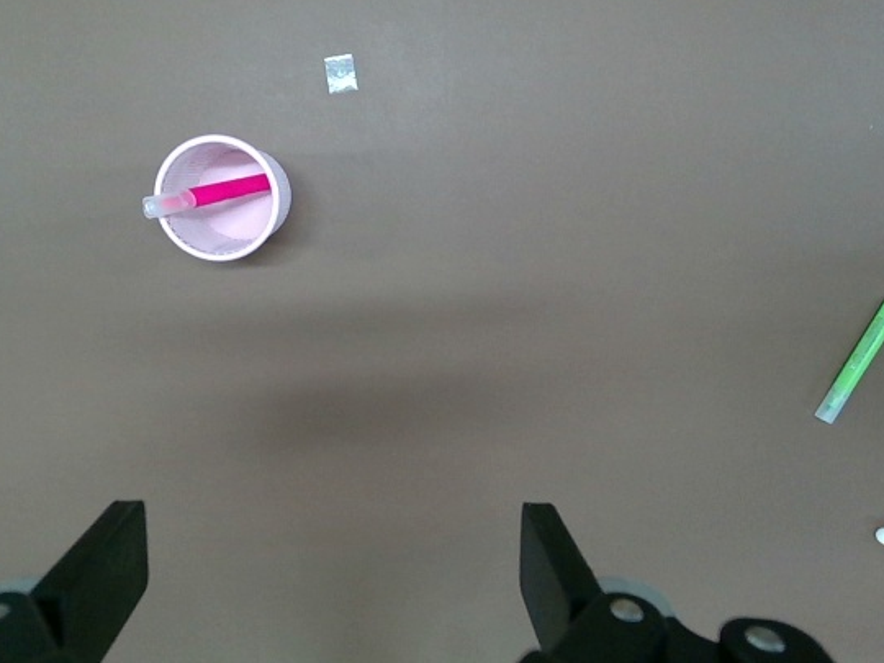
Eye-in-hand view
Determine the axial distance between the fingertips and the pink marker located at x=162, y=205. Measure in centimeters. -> 29.4cm
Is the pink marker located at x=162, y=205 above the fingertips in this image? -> yes
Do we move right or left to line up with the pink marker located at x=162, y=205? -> left
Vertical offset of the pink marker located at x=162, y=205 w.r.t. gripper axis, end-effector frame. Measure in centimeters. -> 8.8cm up
